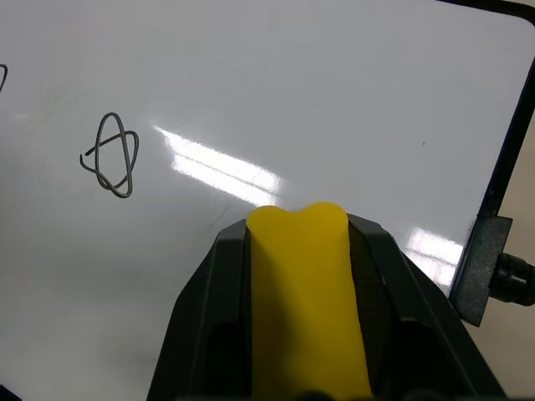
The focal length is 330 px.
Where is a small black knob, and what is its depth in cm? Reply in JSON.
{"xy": [512, 283], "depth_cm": 9.0}
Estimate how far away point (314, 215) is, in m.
0.095
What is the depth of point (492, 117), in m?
0.105
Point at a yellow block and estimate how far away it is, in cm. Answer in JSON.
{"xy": [307, 337], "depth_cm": 8.2}
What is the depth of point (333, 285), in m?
0.086
